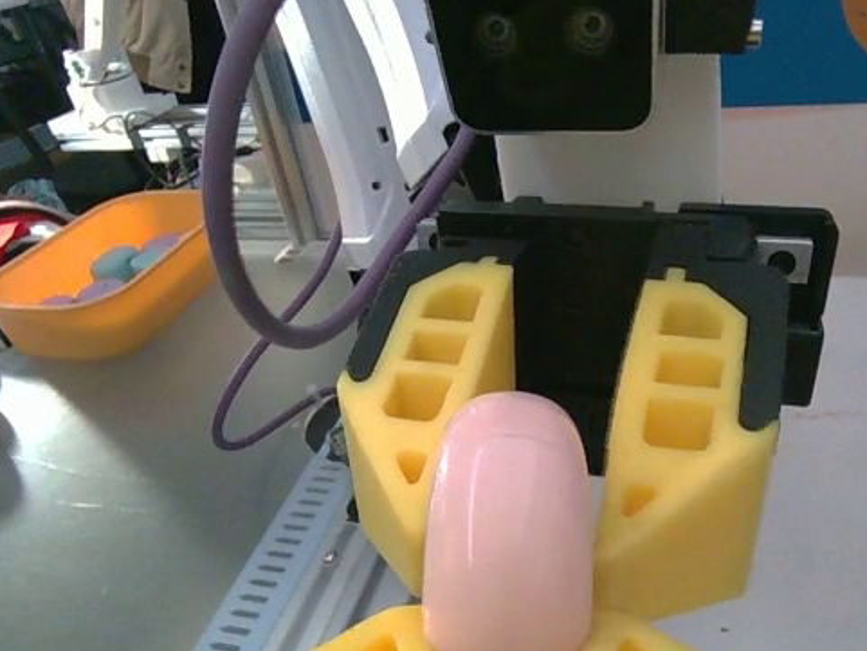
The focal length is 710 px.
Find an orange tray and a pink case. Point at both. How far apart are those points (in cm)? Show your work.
Orange tray: pixel (36, 311), depth ≈ 59.9 cm
Pink case: pixel (505, 581), depth ≈ 7.3 cm
Offset across the image ≈ 40.7 cm
Depth offset = 59.9 − 7.3 = 52.6 cm
Distance = √(offset across the image² + depth offset²) = √(40.7² + 52.6²) = 66.5 cm
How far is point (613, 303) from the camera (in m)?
0.159
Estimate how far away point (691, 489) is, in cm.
10.2
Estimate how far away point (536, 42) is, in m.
0.127
